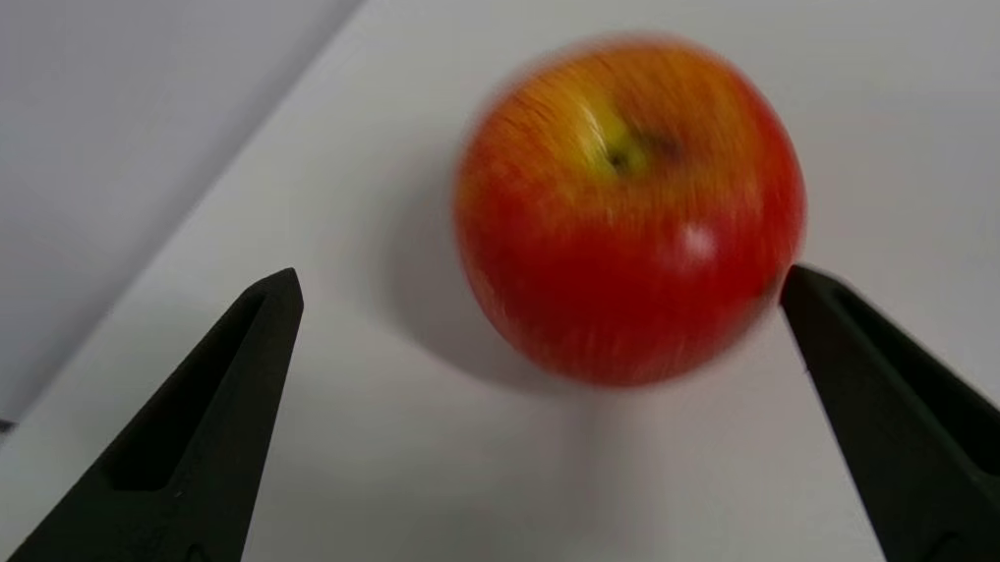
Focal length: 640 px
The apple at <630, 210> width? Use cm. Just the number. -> 8.1
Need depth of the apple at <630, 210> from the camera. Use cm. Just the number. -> 13.4
